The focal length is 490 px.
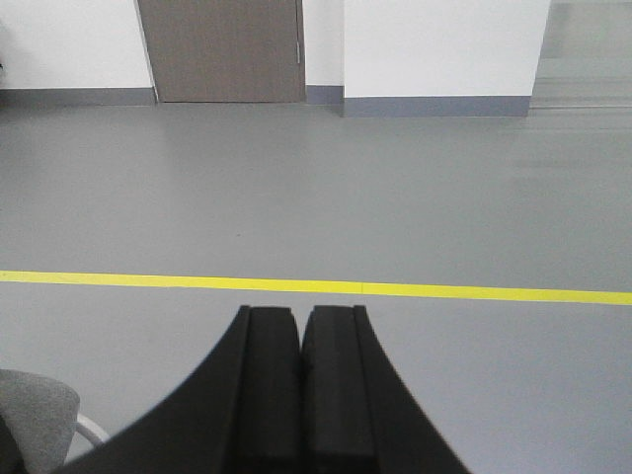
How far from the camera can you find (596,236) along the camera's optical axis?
5.325ft

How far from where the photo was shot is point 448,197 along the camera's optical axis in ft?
6.206

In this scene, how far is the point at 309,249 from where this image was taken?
165.7 cm

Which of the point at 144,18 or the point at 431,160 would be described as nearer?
the point at 431,160

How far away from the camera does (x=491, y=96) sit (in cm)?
252.1

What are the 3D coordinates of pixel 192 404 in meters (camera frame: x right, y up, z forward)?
(-0.019, -0.033, 0.086)

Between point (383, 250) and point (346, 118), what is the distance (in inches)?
47.84

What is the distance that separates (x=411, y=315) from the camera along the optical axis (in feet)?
4.471

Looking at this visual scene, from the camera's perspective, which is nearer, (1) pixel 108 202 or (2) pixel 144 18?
(1) pixel 108 202

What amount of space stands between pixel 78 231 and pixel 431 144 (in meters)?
1.565

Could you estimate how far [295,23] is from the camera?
268.8 cm

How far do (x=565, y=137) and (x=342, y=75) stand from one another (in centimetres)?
120.2

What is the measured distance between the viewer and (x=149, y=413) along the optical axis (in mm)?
87

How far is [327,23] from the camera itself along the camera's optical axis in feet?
8.747

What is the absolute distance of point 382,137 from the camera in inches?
94.66

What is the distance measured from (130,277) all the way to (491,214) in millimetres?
1266

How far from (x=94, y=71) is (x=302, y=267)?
84.92 inches

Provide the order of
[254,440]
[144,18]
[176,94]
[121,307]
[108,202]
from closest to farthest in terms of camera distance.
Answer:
[254,440] → [121,307] → [108,202] → [144,18] → [176,94]

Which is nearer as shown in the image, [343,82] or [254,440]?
[254,440]

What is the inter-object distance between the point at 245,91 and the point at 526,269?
1986 millimetres

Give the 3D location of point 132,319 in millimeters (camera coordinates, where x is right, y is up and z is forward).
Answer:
(-490, -300, 1416)

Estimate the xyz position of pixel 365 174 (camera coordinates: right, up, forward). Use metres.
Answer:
(0.269, 0.177, 2.095)

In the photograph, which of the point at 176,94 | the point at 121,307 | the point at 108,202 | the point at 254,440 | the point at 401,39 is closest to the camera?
the point at 254,440
